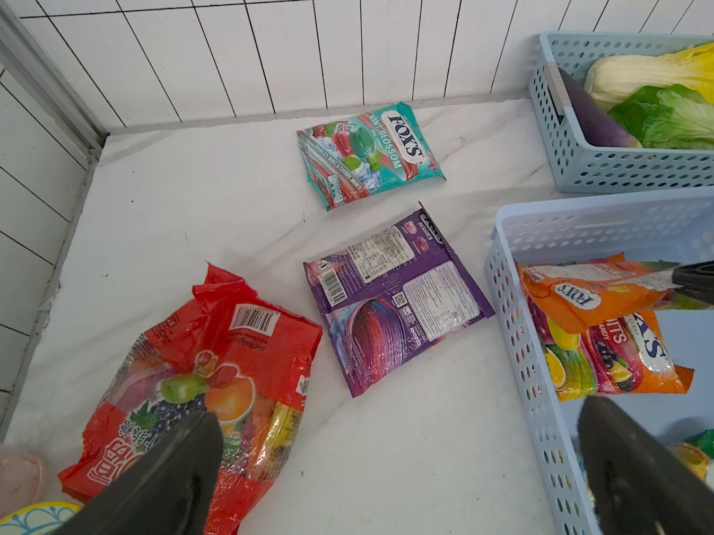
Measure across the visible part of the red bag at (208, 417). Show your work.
Real size ~ 14.4 cm
Edge pixels: (121, 366), (285, 462)
Apparent size = sqrt((285 - 121)**2 + (462 - 366)**2) = 190 px
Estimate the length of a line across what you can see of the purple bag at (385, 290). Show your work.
Real size ~ 11.8 cm
Edge pixels: (357, 243), (421, 351)
Apparent size = sqrt((421 - 357)**2 + (351 - 243)**2) = 126 px
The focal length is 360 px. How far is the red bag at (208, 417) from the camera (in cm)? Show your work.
Distance from the camera = focal length * real size / apparent size = 360 * 14.4 / 190 = 27.3 cm
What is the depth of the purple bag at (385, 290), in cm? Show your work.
Distance from the camera = focal length * real size / apparent size = 360 * 11.8 / 126 = 33.7 cm
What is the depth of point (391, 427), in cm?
31.3
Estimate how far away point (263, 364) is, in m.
0.289
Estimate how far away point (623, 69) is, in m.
0.452
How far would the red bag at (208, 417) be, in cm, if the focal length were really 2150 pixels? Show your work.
Distance from the camera = focal length * real size / apparent size = 2150 * 14.4 / 190 = 162.9 cm
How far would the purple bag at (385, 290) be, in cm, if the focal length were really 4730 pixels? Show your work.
Distance from the camera = focal length * real size / apparent size = 4730 * 11.8 / 126 = 443.0 cm
